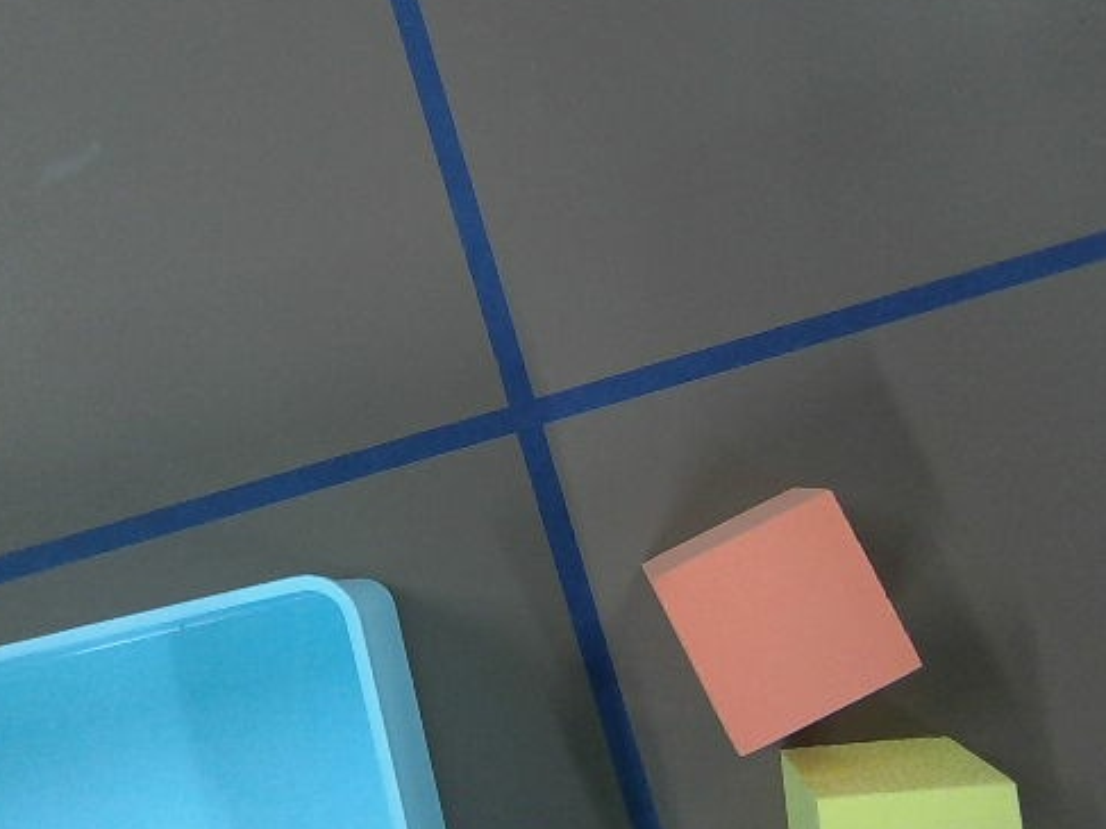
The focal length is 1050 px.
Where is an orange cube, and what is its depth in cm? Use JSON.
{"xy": [777, 607], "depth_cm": 32.1}
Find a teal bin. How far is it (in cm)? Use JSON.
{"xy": [191, 775], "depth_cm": 38.3}
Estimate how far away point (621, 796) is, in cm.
37.7
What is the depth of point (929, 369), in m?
0.38
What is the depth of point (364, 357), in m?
0.39
